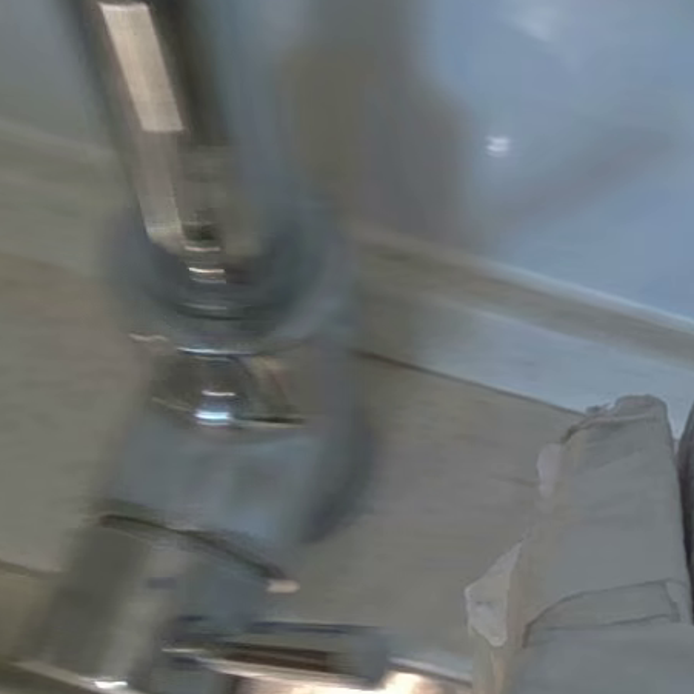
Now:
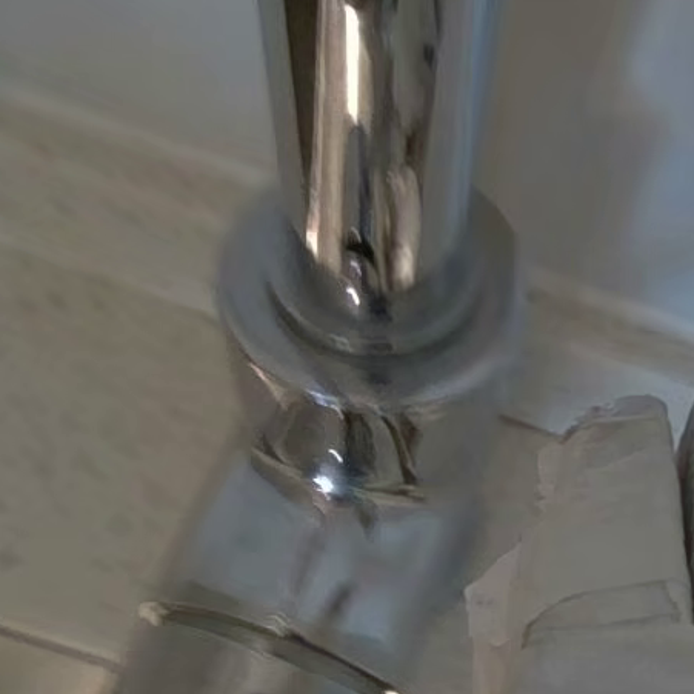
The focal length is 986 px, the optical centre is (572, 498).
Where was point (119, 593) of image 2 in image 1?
[77, 523]
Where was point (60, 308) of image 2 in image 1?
[14, 290]
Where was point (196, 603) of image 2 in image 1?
[114, 512]
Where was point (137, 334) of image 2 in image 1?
[80, 309]
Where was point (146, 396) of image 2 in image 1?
[90, 360]
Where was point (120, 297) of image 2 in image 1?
[63, 278]
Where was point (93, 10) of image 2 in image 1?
[9, 46]
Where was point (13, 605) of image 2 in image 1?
out of view
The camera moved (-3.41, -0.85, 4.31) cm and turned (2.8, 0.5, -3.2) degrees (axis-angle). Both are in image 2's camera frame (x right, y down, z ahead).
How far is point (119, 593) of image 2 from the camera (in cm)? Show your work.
Same point in image 1: (77, 523)
Lens distortion: small
Without the rotation = (77, 523) rotated by (-2.8, -0.5, 3.2) degrees = (63, 543)
Shift in x = 63 - 119 = -56 px
Pixels from centre = 63 - 572 = -509 px
Depth = (focal length * move right - pixels from centre * move ahead) / shift = (986 * (-3.41) - (-509) * 4.31) / (-56) = (-3362.26 - (-2193.79)) / (-56) = -1168.47 / (-56) = 20.9 cm
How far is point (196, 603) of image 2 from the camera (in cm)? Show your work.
Same point in image 1: (114, 512)
Lens distortion: small
Without the rotation = (114, 512) rotated by (-2.8, -0.5, 3.2) degrees = (101, 534)
Shift in x = 101 - 196 = -95 px
Pixels from centre = 101 - 572 = -471 px
Depth = (focal length * move right - pixels from centre * move ahead) / shift = (986 * (-3.41) - (-471) * 4.31) / (-95) = (-3362.26 - (-2030.01)) / (-95) = -1332.25 / (-95) = 14.0 cm
